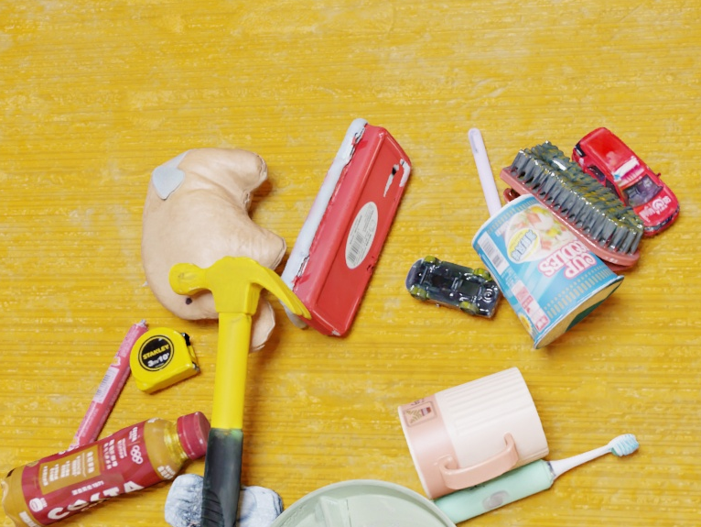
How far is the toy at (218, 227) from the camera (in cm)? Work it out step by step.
Edges: (251, 152), (251, 351)
Actual size ≈ 18.9 cm
Size in the image = 351 - 152 = 199 px
Focal length ≈ 840 px
Depth = focal length · actual size / size in the image = 840 · 18.9 / 199 = 79.8 cm
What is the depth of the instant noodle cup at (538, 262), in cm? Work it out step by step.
Edges: (492, 215), (582, 319)
Actual size ≈ 11.9 cm
Size in the image = √((582 - 492)² + (319 - 215)²) = 138 px
Depth = focal length · actual size / size in the image = 840 · 11.9 / 138 = 72.4 cm
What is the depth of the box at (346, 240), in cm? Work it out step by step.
Edges: (383, 127), (302, 328)
Actual size ≈ 20.4 cm
Size in the image = √((383 - 302)² + (328 - 127)²) = 217 px
Depth = focal length · actual size / size in the image = 840 · 20.4 / 217 = 79.0 cm
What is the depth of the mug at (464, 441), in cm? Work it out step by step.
Edges: (410, 454), (536, 409)
Actual size ≈ 10.9 cm
Size in the image = √((536 - 410)² + (454 - 409)²) = 134 px
Depth = focal length · actual size / size in the image = 840 · 10.9 / 134 = 68.3 cm
